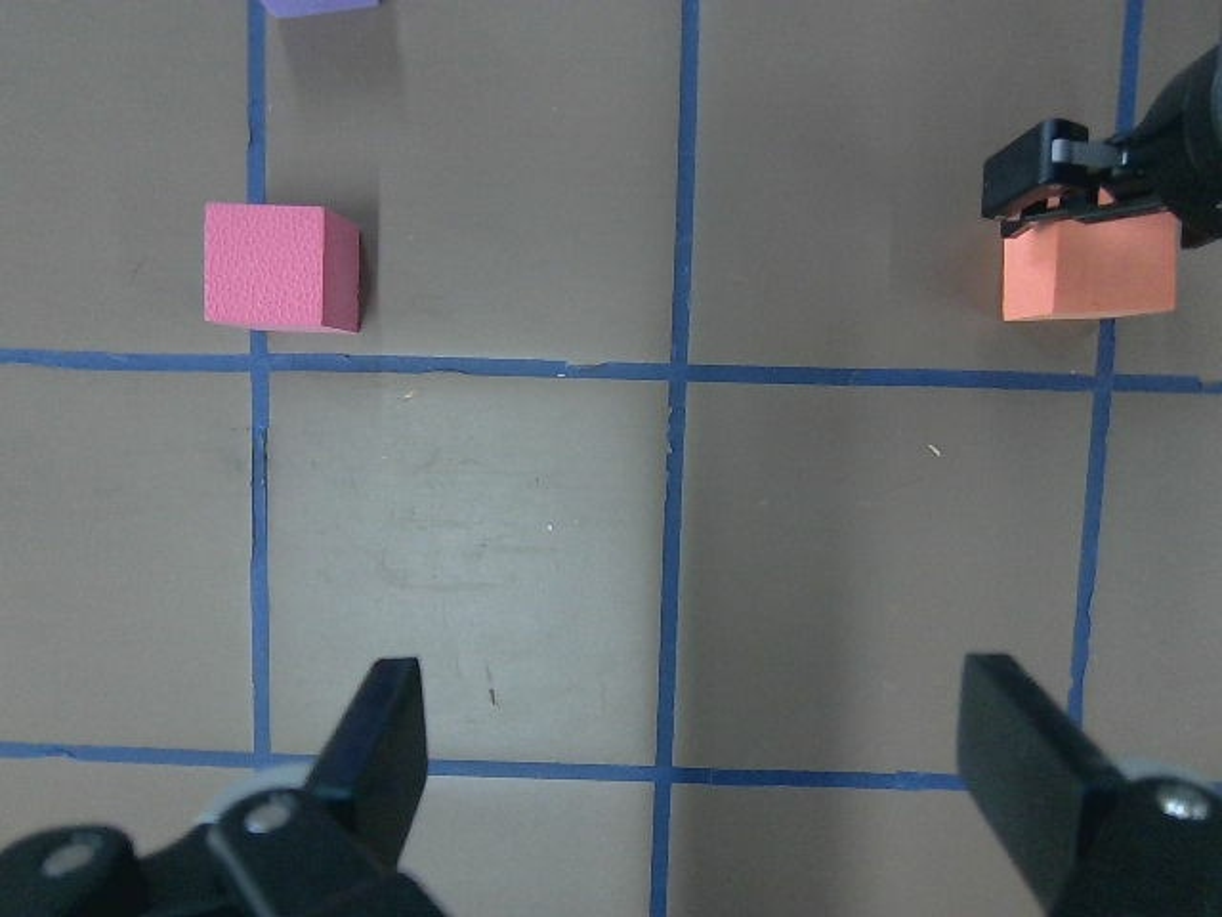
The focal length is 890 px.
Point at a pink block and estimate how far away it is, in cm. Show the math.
Location: (281, 266)
Edges: (205, 267), (358, 267)
Span in the image = 358 − 205 = 153 px
Physical span ≈ 7.7 cm
Distance = focal length × physical span ÷ span in the image = 890 × 7.7 ÷ 153 = 44.8 cm
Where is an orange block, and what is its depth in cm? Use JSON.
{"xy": [1072, 268], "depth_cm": 44.0}
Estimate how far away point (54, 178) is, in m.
0.502
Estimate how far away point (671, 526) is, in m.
0.516
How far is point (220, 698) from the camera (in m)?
0.531
